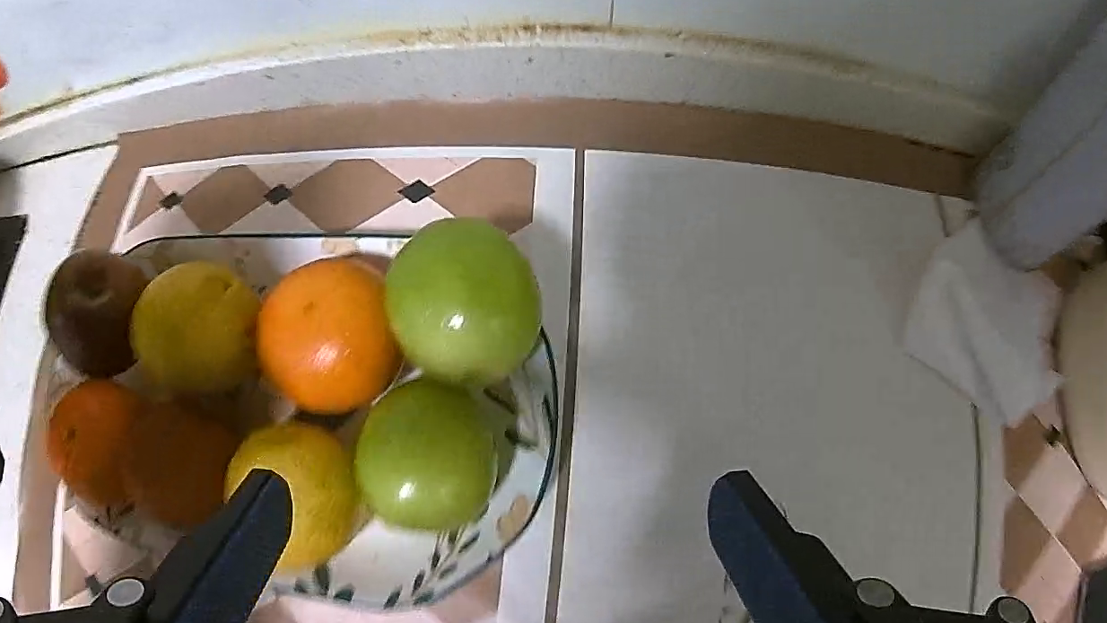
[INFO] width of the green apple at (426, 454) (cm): 5.1
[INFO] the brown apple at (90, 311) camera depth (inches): 8.2
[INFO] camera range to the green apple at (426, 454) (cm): 18.1
